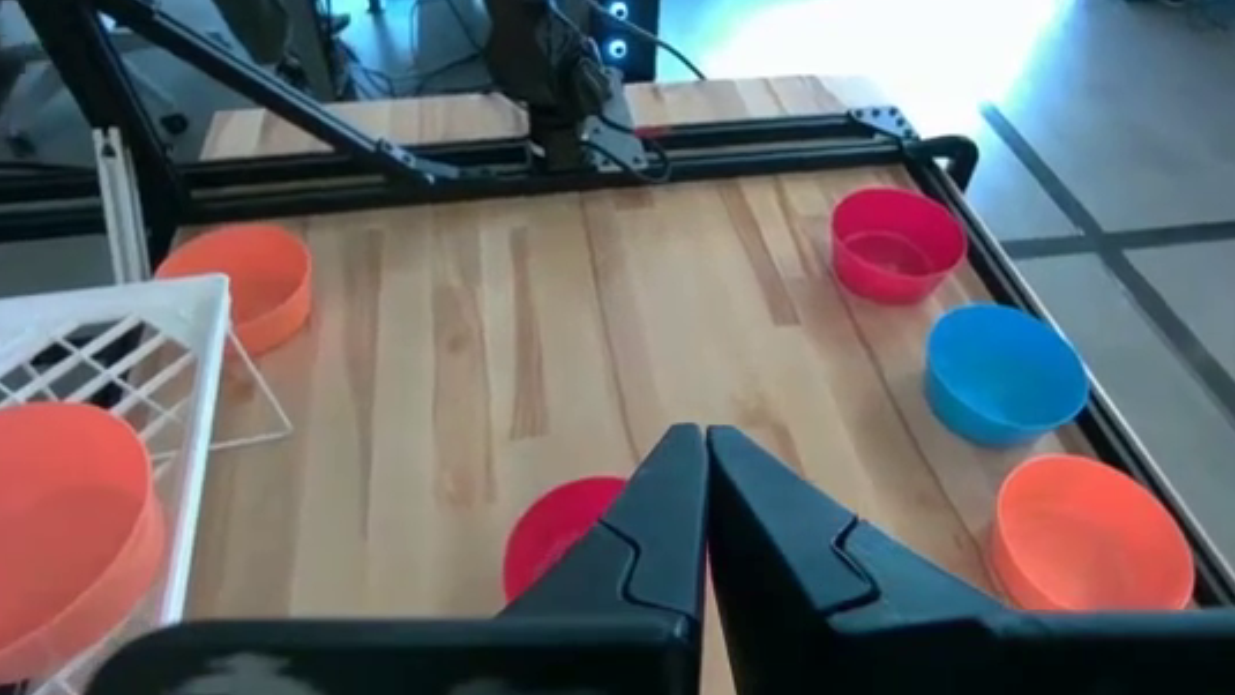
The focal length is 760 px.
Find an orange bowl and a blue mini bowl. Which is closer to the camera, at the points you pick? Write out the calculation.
Orange bowl: pixel (40, 522), depth: about 32.5 cm
Blue mini bowl: pixel (1005, 368), depth: about 60.4 cm
Compare the depths: 32.5 < 60.4
Closer to the camera: orange bowl
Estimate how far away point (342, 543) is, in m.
0.50
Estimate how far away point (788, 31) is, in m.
2.89
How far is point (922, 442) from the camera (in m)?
0.57
